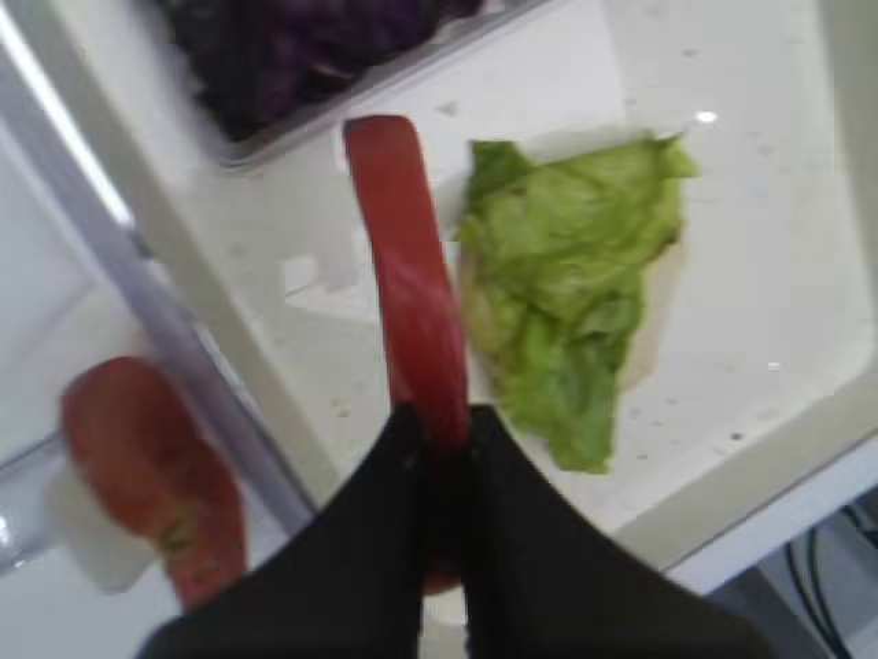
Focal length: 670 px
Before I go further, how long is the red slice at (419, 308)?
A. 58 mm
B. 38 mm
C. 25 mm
A
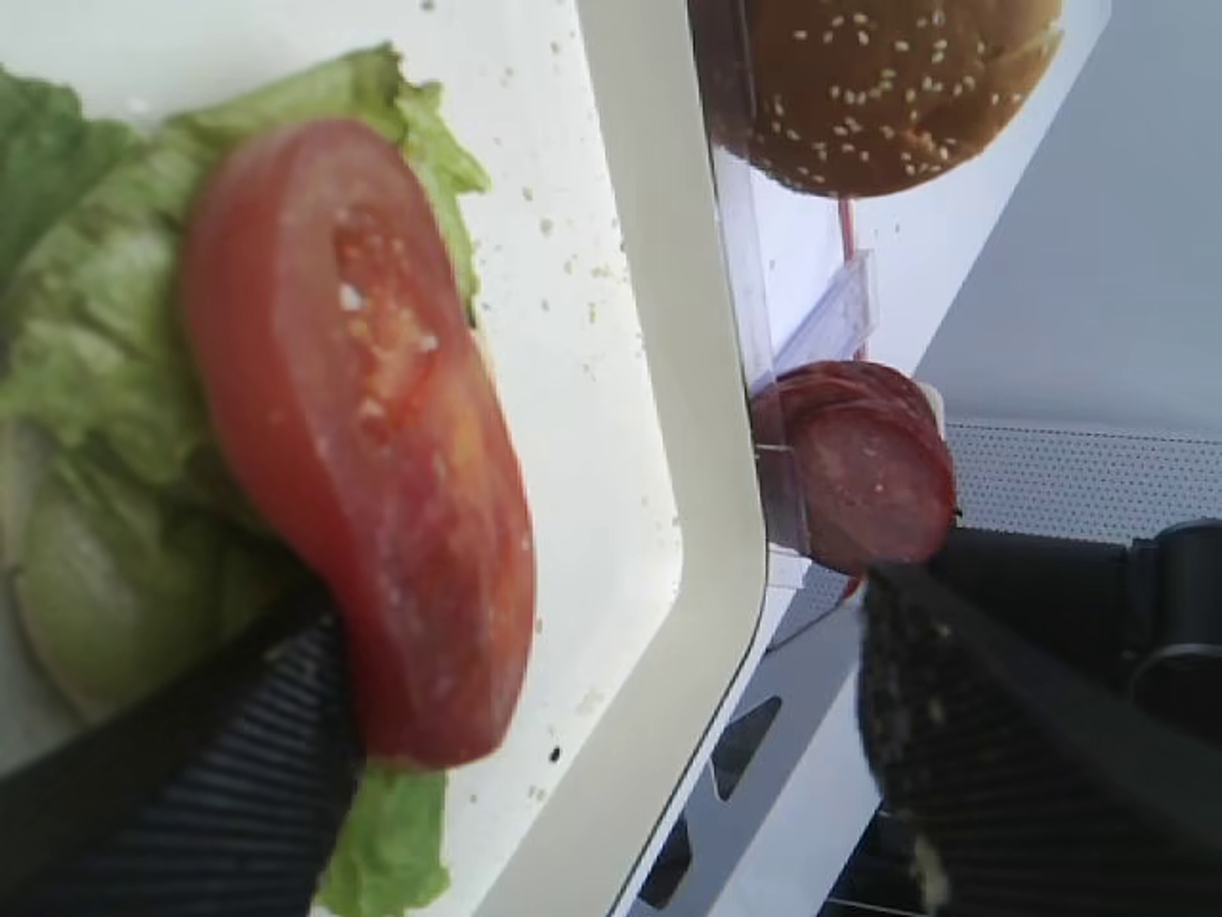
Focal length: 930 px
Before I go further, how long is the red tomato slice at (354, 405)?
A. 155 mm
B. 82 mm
B
